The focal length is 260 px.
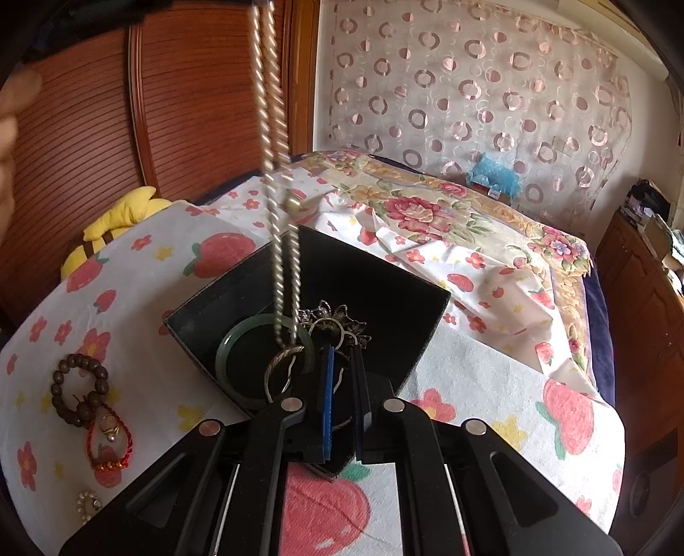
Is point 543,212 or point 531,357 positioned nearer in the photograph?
point 531,357

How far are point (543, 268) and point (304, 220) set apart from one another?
0.84 m

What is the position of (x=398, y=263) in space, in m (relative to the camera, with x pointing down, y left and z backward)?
(-0.066, -0.151, -0.677)

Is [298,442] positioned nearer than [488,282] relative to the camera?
Yes

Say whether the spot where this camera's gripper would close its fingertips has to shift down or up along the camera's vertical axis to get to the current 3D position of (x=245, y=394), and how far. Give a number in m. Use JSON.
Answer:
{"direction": "down", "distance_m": 0.032}

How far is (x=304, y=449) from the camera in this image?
0.215 feet

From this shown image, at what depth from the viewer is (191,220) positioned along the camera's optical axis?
12.45 inches

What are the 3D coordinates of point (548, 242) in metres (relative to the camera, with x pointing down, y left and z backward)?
(-0.196, -0.884, -0.850)

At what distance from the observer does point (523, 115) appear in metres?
1.11

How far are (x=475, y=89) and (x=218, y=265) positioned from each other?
1.87 m

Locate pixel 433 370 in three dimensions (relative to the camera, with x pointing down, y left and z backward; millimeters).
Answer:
(60, -68, -180)

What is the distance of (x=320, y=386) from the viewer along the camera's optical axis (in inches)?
3.49

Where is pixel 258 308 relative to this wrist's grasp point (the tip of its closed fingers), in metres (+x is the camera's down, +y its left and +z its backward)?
(-0.021, 0.064, -0.068)

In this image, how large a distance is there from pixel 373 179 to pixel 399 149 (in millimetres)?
908

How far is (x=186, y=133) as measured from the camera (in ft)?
2.25

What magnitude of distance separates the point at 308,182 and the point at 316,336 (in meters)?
0.90

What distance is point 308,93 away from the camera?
170.4 centimetres

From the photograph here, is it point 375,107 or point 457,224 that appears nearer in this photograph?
point 457,224

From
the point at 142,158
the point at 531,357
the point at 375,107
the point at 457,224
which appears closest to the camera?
the point at 531,357

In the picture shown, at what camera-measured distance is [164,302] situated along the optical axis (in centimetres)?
21.2

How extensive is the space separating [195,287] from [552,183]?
1991 millimetres

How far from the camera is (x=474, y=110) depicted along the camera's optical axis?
1291 mm

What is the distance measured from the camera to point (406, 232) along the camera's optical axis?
0.81m

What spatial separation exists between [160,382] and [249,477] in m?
0.16

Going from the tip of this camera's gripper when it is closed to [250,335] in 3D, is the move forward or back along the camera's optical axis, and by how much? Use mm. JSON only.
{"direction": "forward", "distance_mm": 55}

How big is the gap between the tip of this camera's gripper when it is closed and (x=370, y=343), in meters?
0.06

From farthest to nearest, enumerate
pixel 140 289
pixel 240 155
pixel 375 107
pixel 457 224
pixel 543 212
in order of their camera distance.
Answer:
pixel 375 107
pixel 543 212
pixel 240 155
pixel 457 224
pixel 140 289
